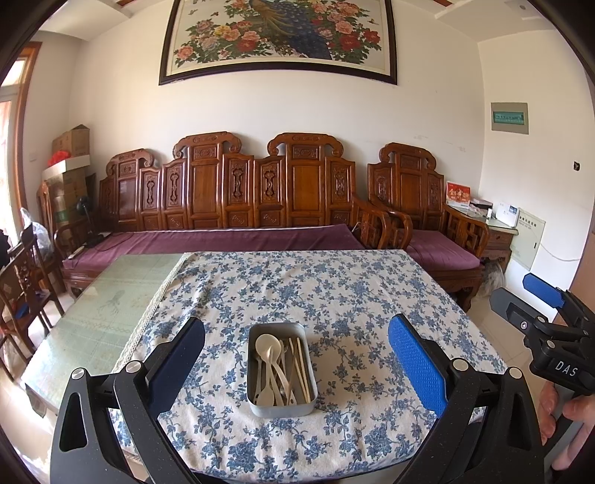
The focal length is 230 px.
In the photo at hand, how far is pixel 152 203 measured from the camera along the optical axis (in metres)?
1.444

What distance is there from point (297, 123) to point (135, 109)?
4.353 ft

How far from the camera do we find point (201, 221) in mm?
1503

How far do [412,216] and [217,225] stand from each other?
1444mm

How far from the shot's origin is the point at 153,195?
143.4 cm

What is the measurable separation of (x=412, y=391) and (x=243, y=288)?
555mm

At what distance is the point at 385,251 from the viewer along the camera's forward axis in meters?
0.978

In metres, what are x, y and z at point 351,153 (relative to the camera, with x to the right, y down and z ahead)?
(0.388, -0.719, 1.507)

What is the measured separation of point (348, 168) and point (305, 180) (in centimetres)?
31.7

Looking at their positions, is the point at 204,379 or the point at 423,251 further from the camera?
the point at 423,251

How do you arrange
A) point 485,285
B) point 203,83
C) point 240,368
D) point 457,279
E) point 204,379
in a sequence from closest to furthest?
1. point 204,379
2. point 240,368
3. point 457,279
4. point 203,83
5. point 485,285

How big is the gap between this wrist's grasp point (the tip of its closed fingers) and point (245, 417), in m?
0.339

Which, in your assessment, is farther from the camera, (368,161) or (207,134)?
(368,161)

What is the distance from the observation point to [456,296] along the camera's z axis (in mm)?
1312

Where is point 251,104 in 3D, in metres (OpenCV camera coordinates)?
(-0.315, -1.032, 1.326)

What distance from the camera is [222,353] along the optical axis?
0.465 meters

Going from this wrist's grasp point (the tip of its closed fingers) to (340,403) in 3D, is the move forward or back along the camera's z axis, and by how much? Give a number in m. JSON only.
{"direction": "forward", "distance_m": 0.231}

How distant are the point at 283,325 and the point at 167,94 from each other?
179.7 cm

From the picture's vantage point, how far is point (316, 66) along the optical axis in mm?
1208

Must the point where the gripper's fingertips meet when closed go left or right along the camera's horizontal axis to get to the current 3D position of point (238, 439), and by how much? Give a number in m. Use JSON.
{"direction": "left", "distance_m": 0.100}

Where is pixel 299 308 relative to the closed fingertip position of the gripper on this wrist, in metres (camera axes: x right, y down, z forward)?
(0.006, 0.117, 0.494)

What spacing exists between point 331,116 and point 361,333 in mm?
1444

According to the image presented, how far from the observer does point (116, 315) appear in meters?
0.520

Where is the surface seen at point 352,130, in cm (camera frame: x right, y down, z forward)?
(39.7, -88.3, 143.7)

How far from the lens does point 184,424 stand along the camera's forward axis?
11.42 inches

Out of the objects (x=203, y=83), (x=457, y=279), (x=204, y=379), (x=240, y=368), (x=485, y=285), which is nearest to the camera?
(x=204, y=379)

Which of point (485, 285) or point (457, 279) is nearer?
point (457, 279)
